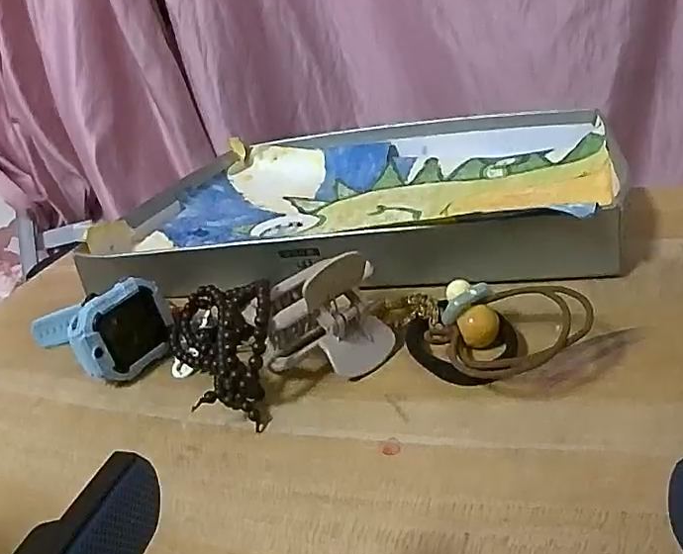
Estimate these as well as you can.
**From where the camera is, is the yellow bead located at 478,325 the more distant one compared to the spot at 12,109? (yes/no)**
No.

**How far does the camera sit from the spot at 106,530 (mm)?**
Estimated at 86 millimetres.

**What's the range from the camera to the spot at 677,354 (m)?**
0.212 metres.

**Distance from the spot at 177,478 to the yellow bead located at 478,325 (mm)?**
135 millimetres

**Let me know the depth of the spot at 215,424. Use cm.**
Maybe 24.6 centimetres.

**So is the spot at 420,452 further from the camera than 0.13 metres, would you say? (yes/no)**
Yes.

